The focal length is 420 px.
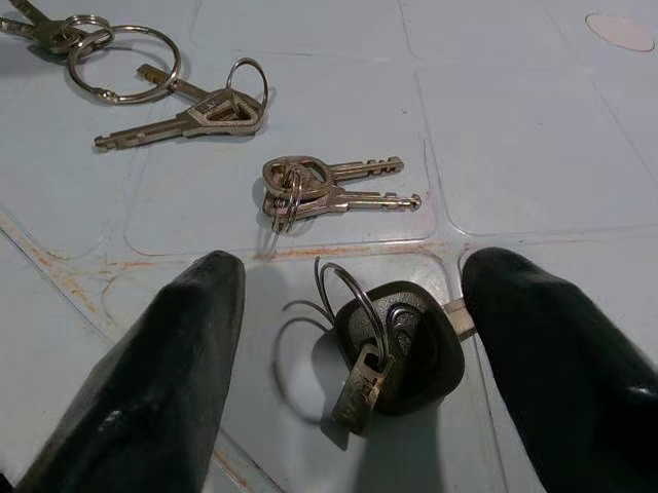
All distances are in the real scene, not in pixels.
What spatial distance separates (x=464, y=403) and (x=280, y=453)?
0.05 meters

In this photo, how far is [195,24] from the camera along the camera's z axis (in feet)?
0.62

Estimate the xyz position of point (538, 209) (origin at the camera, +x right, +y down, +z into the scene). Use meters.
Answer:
(0.079, -0.011, 0.158)

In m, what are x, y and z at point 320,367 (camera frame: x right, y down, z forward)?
(-0.003, 0.034, 0.110)

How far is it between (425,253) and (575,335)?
0.07 m

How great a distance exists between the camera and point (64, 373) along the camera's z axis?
0.10 m

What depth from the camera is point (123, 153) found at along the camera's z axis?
14.5 cm

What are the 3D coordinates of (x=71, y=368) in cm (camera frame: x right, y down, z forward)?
(-6.3, 3.2, 10.1)

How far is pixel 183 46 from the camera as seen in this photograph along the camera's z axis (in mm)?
181

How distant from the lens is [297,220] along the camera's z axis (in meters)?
0.14

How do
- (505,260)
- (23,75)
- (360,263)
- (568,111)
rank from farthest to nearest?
(568,111)
(23,75)
(360,263)
(505,260)

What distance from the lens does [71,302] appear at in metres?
0.11

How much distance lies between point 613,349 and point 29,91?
193mm

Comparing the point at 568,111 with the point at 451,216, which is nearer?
the point at 451,216

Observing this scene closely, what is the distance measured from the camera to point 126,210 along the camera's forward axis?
132 mm

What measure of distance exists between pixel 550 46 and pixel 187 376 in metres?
0.26

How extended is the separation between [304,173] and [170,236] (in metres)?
0.05

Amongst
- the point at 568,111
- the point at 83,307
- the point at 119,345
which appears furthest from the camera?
the point at 568,111

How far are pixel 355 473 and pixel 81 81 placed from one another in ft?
0.54

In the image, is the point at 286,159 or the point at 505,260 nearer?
the point at 505,260

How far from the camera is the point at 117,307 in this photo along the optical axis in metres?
0.11

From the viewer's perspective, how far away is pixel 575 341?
0.07m

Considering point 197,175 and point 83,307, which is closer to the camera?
point 83,307
